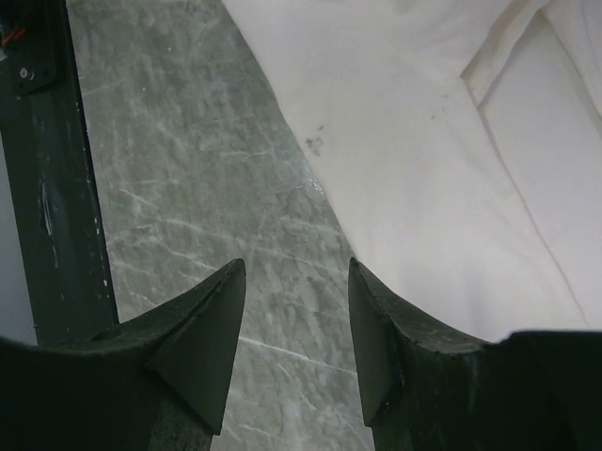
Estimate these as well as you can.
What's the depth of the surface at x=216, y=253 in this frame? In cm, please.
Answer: It's about 32.0 centimeters away.
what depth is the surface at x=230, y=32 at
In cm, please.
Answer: It's roughly 30.7 centimeters from the lens.
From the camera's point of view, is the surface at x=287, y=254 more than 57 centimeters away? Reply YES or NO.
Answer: NO
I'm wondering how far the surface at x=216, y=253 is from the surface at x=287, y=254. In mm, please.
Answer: ~67 millimeters
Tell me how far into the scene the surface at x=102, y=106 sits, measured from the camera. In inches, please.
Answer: The camera is 14.3 inches from the surface at x=102, y=106.
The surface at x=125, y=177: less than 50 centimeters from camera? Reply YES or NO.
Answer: YES
